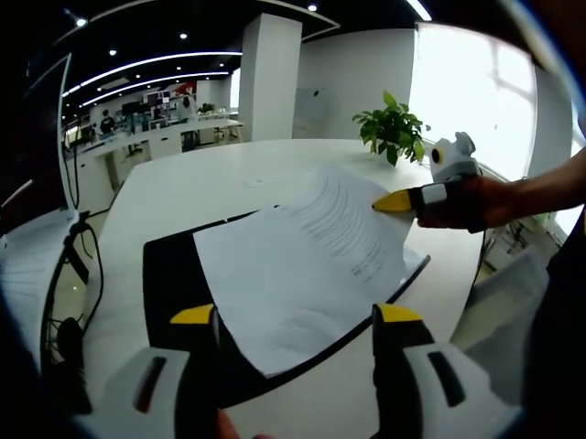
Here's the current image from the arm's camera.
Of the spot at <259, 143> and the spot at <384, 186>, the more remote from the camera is the spot at <259, 143>.
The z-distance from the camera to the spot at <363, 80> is 2162 mm.
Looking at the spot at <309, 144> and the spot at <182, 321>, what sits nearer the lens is the spot at <182, 321>.
